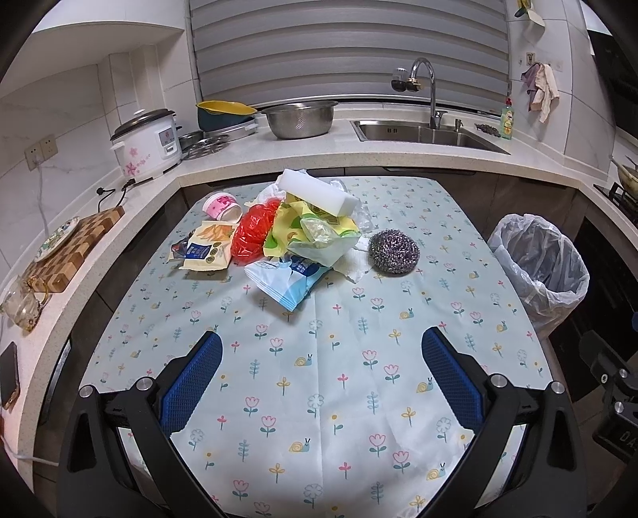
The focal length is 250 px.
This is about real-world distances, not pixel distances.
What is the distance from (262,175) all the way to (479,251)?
568 mm

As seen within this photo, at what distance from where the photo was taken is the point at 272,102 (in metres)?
1.004

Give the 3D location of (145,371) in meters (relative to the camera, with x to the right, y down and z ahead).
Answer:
(-0.237, 0.154, 0.245)

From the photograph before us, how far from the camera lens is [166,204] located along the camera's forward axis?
0.591 metres

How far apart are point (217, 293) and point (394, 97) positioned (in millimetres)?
1170

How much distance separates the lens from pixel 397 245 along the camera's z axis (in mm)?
338

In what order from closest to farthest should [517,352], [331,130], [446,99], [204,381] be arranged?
[204,381]
[517,352]
[331,130]
[446,99]

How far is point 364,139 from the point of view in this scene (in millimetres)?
719

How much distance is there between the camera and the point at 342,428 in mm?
194

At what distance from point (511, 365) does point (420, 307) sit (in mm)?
148

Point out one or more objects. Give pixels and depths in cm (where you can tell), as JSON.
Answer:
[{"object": "glossy blue pouch", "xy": [287, 279], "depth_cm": 29.3}, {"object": "checkered wooden board", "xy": [67, 247]}, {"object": "pink paper cup", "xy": [222, 206], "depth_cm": 49.2}, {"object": "white foam block", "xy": [317, 193], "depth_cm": 31.5}, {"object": "steel wool scourer", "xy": [393, 252], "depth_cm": 33.4}, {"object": "flowered tablecloth", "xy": [319, 358], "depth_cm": 25.8}]

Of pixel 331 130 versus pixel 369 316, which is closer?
pixel 369 316

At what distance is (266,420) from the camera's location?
20.6 centimetres

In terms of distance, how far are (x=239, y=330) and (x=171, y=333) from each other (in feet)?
0.362

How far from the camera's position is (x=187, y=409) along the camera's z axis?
7.0cm

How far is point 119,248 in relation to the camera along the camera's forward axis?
41.0cm

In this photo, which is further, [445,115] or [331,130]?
[445,115]

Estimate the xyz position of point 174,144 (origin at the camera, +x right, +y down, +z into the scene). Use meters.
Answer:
(-0.504, -0.393, 0.674)
